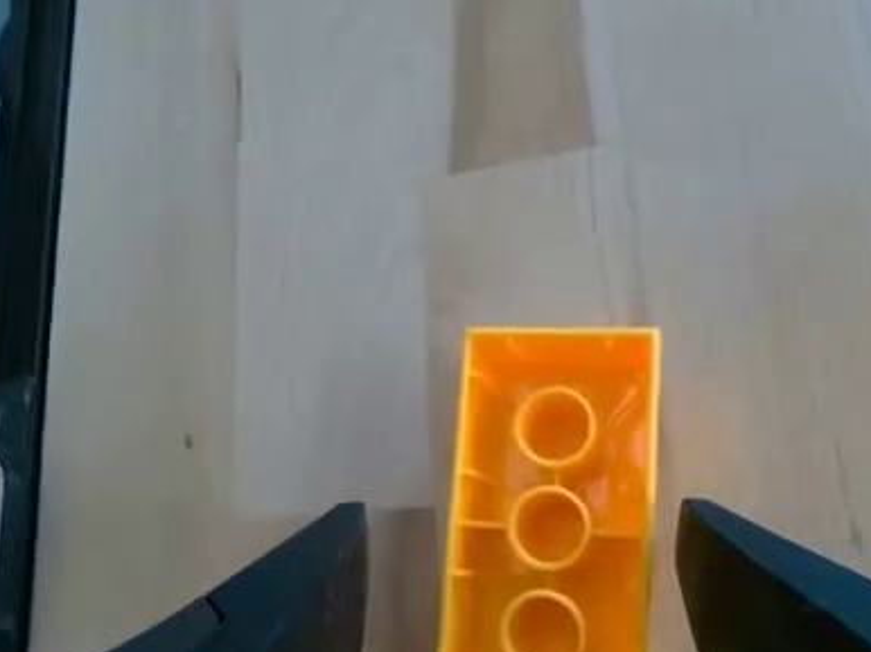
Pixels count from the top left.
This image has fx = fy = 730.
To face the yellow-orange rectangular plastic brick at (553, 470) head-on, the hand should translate 0.2 in to the right and 0.2 in up.
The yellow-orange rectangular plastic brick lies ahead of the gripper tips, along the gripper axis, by 0.3 in.
